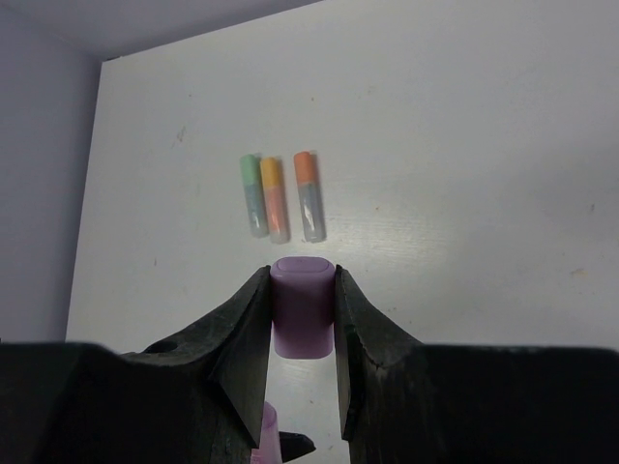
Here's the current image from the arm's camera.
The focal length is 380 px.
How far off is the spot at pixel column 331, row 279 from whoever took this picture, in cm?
13.4 centimetres

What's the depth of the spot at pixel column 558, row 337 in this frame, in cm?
36.3 centimetres

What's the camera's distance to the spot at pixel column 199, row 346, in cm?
7.5 centimetres

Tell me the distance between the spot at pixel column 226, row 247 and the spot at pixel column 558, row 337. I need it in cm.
42.1 centimetres

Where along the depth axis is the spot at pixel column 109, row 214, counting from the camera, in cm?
68.9 centimetres

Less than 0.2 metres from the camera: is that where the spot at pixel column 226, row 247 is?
No

